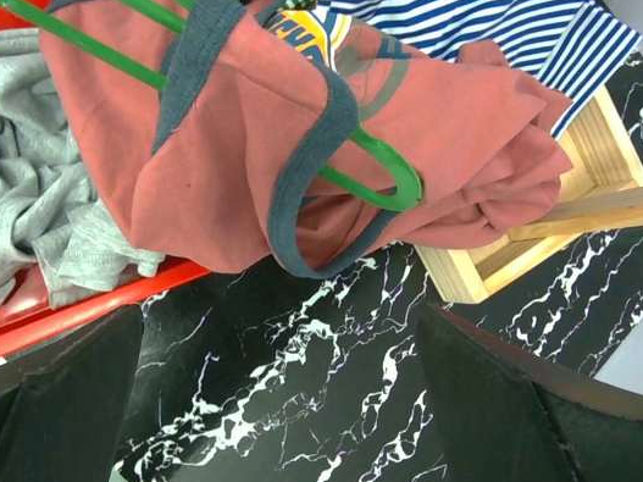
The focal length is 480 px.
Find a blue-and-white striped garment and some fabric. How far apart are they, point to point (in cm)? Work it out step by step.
Blue-and-white striped garment: at (439, 1), depth ≈ 31.6 cm
Fabric: at (477, 127), depth ≈ 31.8 cm
Gap in the image plane ≈ 8.7 cm
Depth gap = 31.8 - 31.6 = 0.2 cm
Distance = sqrt(gap in the image plane^2 + depth gap^2) = sqrt(8.7^2 + 0.2^2) = 8.7 cm
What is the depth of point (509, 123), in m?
0.318
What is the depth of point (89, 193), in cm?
32.7
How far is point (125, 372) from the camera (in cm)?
13.1
